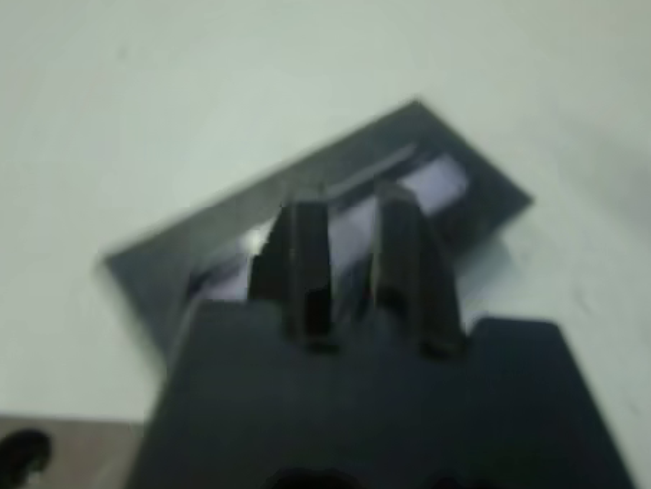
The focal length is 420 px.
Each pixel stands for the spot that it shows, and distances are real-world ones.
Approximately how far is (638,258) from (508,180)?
0.064 m

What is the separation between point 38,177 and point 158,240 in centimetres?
7.8

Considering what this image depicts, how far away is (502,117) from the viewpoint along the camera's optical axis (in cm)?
20.0

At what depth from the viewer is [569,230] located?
0.164m

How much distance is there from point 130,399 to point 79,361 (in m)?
0.021

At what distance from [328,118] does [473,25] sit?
0.379 feet

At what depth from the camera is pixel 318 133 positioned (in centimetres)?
19.0

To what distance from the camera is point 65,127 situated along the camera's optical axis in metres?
0.186

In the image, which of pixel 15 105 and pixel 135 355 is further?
pixel 15 105

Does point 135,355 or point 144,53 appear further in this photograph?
point 144,53

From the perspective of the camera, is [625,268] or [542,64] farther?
[542,64]

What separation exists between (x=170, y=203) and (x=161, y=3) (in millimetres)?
134

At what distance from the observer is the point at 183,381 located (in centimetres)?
5.2

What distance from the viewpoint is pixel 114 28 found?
0.219 meters

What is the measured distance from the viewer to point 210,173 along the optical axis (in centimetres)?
17.6

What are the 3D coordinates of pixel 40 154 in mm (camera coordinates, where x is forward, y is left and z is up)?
(179, 116, 37)

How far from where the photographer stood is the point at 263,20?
0.230 meters

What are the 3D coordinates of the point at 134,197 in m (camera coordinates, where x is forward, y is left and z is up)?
(0.169, 0.074, 0.018)

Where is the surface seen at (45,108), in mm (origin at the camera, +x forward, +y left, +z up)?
(191, 123, 60)

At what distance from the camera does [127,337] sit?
0.457 ft

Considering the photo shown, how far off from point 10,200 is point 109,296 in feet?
0.202
